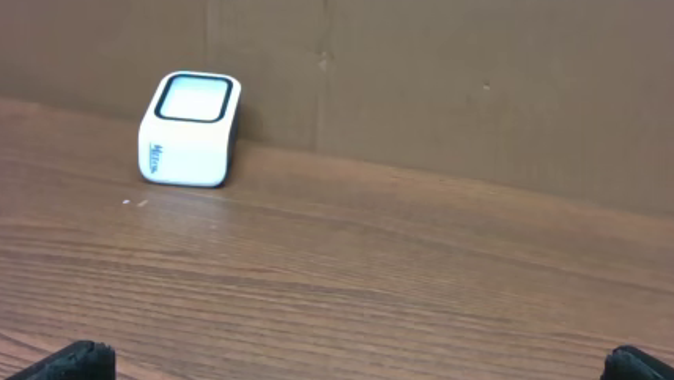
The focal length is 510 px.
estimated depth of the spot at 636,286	18 inches.
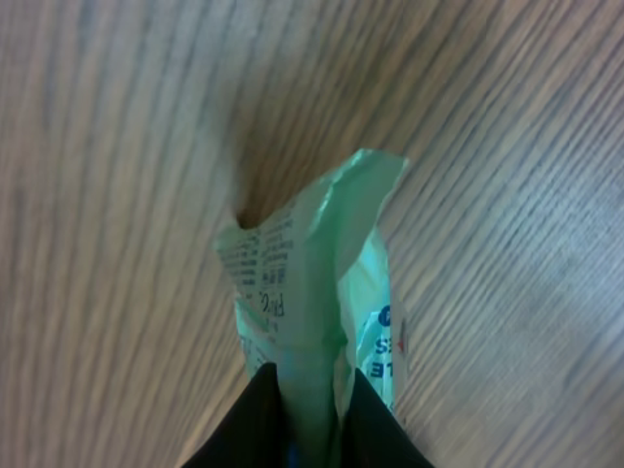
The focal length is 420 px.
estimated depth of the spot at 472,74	6 inches.
